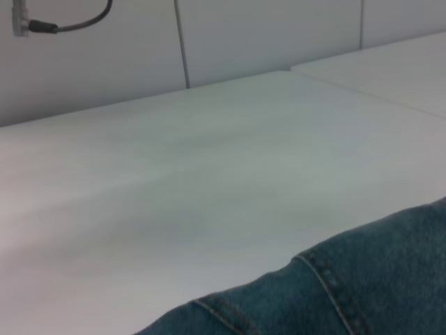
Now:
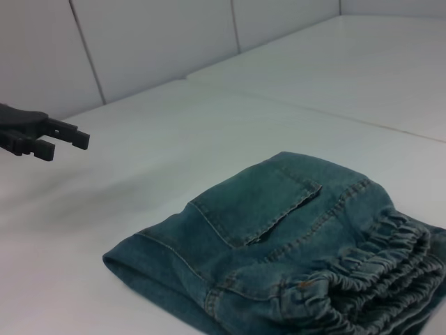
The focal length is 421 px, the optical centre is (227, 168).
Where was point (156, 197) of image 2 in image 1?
[238, 225]
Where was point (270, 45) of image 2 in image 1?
[401, 45]
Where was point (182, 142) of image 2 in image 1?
[282, 149]
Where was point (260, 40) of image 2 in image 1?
[390, 38]
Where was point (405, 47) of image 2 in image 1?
out of view
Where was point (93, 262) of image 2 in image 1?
[119, 325]
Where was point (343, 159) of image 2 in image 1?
out of view
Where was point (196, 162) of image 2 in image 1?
[302, 180]
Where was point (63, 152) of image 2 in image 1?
[125, 138]
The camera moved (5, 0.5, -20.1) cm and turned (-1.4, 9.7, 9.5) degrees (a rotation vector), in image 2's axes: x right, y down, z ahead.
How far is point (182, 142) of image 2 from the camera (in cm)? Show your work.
Same point in image 1: (282, 149)
Lens distortion: small
With the camera's turn undone = (282, 149) rotated by (1.4, -9.7, -9.5) degrees = (206, 136)
Shift in x = 206 - 182 = 24 px
Pixels from centre = 206 - 227 = -21 px
Depth = (focal length * move right - pixels from centre * move ahead) / shift = (421 * 5 - (-21) * (-20.1)) / 24 = (2105 - 422.1) / 24 = 1682.9 / 24 = 70.1 cm
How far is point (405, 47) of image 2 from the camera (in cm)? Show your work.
Same point in image 1: out of view, so can't triangulate
Estimated depth ~ 93.2 cm
